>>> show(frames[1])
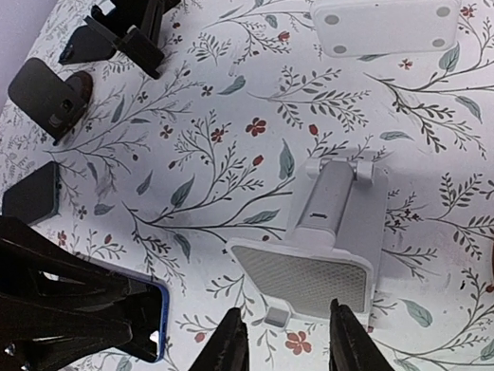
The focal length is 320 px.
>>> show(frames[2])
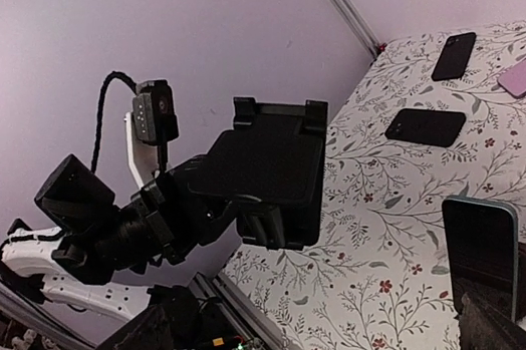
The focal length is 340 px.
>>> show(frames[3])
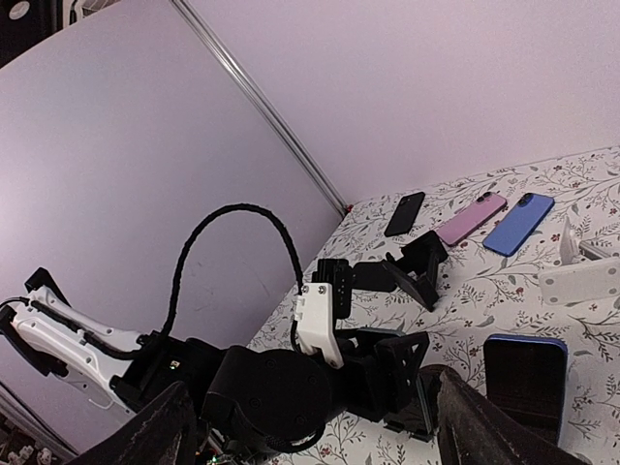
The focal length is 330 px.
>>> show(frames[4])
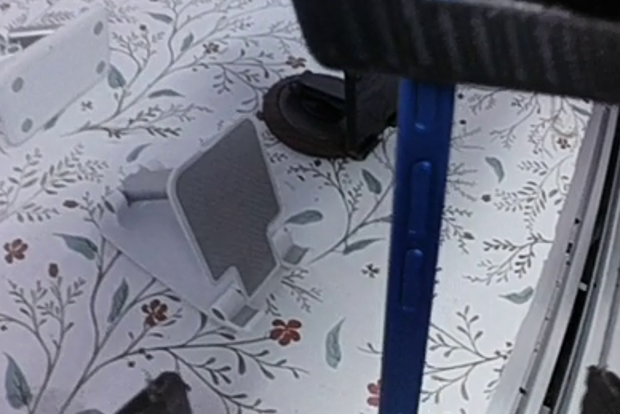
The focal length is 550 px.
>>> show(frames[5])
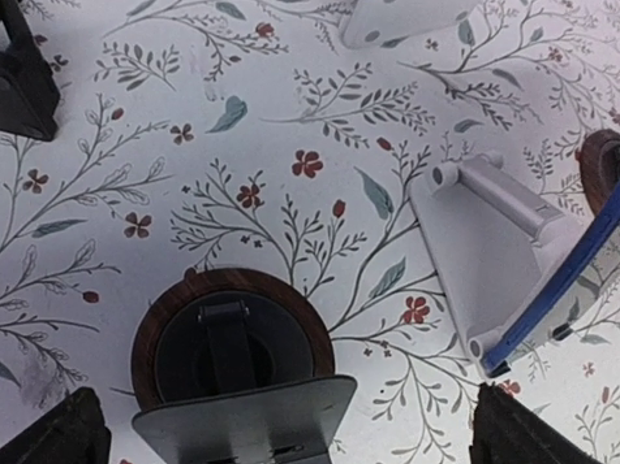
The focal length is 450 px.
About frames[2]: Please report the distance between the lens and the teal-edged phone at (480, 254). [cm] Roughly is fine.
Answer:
26
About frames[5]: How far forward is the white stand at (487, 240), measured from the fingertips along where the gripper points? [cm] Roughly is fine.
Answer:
14
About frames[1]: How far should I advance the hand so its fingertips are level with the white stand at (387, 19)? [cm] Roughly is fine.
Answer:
17
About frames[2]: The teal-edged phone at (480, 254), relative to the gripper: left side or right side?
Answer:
right
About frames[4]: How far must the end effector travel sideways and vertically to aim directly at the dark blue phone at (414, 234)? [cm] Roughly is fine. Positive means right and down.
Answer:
+0, -4
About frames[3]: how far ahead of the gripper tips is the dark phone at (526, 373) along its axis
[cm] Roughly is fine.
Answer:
7
